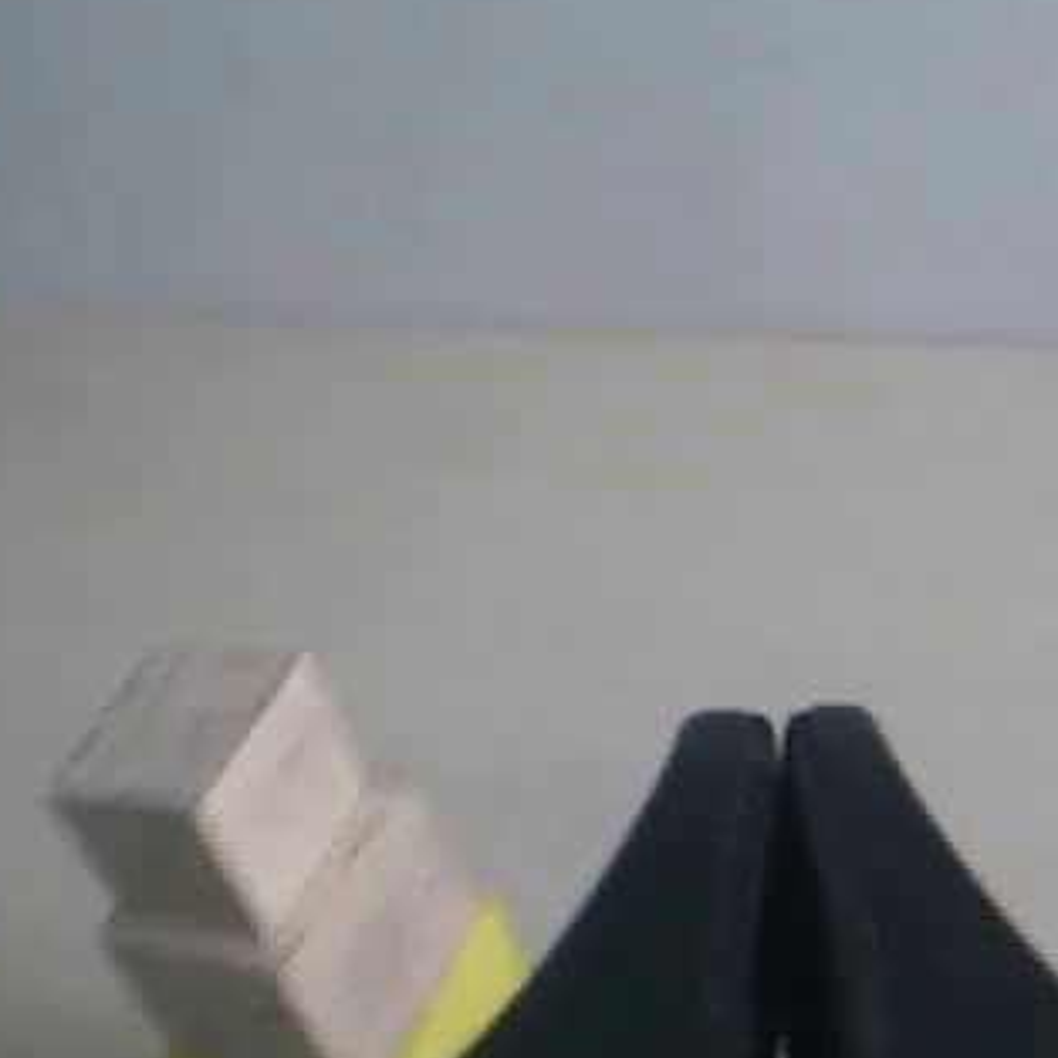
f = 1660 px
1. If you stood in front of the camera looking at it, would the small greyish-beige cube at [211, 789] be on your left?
no
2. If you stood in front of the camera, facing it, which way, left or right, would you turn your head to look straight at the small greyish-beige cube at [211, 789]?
right
